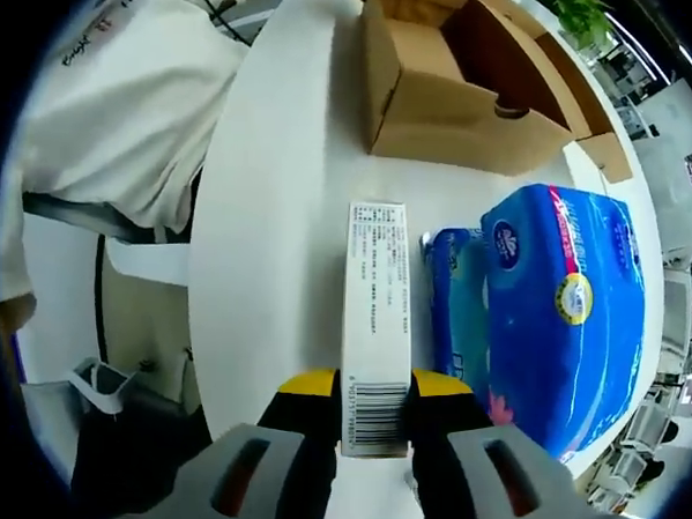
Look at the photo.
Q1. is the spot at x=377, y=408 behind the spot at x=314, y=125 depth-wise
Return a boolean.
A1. false

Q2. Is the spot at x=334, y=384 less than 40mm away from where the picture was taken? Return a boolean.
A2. false

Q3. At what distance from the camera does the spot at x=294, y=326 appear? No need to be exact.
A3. Around 163mm.

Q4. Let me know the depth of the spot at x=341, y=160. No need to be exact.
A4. Maybe 184mm.

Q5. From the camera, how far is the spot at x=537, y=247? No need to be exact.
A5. The spot at x=537, y=247 sits about 70mm away.

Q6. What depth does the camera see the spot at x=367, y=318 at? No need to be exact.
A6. Its depth is about 92mm.

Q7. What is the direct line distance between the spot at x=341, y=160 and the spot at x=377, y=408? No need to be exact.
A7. Somewhere around 172mm.

